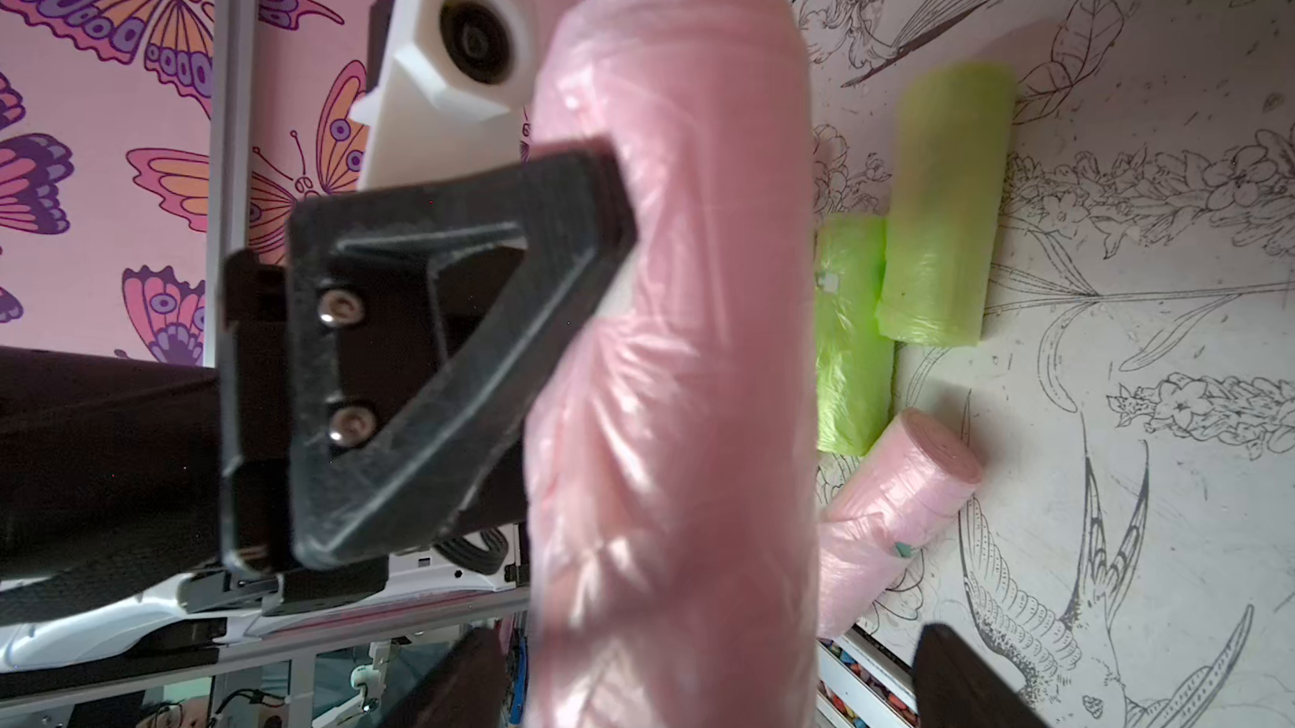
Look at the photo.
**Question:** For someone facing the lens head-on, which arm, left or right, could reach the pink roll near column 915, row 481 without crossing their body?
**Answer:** Left.

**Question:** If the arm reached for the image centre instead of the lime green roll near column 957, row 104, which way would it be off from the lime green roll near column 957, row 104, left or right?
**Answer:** Left.

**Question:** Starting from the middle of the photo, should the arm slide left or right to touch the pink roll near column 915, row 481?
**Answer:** Right.

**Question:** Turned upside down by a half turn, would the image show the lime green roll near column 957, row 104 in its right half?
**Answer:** No.

